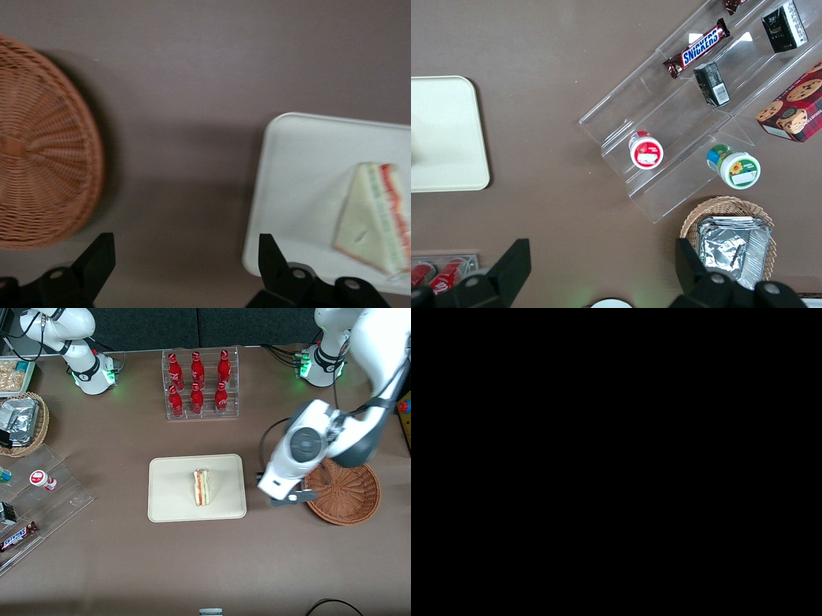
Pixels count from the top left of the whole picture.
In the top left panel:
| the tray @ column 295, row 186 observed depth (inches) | 14.4 |
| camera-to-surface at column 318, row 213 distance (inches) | 14.8 |
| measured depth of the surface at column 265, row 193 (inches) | 14.6 |
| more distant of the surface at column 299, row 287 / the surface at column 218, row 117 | surface at column 218, row 117 |
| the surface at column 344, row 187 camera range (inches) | 14.3 |
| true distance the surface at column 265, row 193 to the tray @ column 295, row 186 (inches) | 1.8 |
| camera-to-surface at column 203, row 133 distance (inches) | 14.0 |
